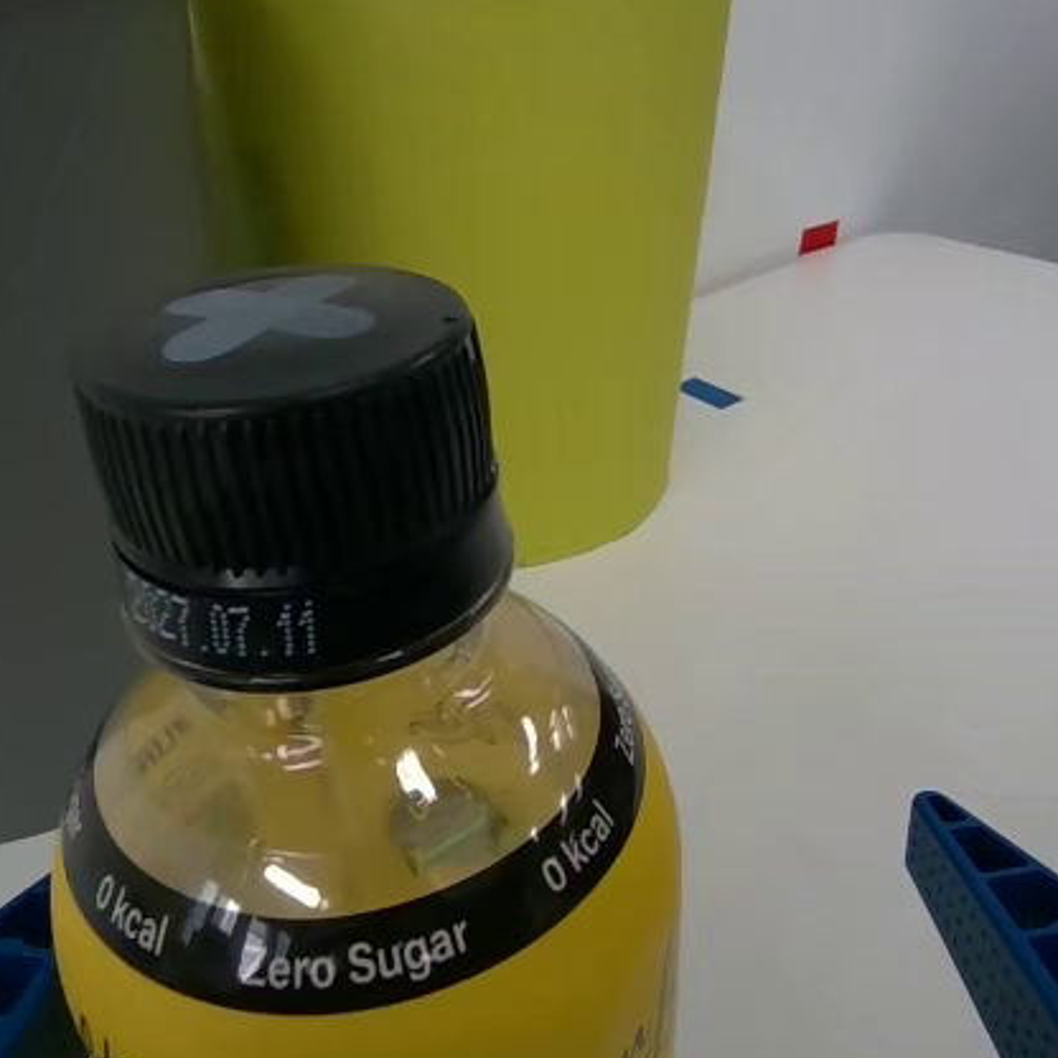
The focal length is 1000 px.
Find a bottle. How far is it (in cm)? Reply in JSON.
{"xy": [380, 929], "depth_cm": 7.7}
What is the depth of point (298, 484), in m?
0.07
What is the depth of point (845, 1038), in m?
0.24
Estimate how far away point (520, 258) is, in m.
0.33
